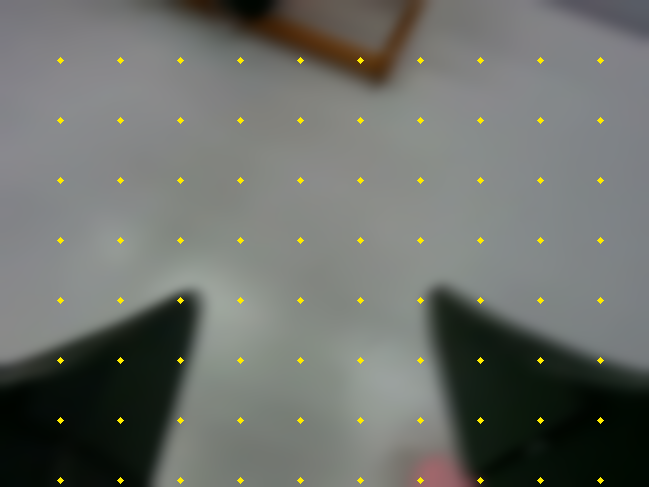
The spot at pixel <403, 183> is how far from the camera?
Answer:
About 15.3 inches.
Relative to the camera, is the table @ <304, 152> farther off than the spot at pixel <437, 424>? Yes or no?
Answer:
Yes.
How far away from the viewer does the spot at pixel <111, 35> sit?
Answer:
About 17.2 inches.
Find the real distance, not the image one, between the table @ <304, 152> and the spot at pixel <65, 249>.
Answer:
About 9.3 inches.
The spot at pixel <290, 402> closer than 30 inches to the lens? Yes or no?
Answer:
Yes.
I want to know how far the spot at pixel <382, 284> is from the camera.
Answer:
About 14.0 inches.
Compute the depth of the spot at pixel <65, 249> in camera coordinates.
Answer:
About 14.0 inches.
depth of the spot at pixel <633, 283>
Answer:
About 14.3 inches.
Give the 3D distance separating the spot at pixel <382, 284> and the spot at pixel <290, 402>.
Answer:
About 4.9 inches.
